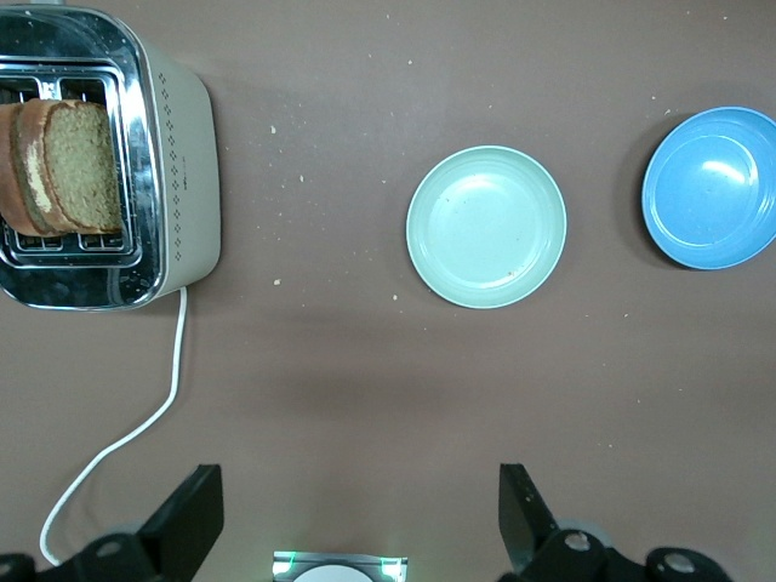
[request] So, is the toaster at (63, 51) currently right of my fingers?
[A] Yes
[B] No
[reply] B
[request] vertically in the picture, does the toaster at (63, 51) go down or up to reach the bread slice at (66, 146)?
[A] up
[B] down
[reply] B
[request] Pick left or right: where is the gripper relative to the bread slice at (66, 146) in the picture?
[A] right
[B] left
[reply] A
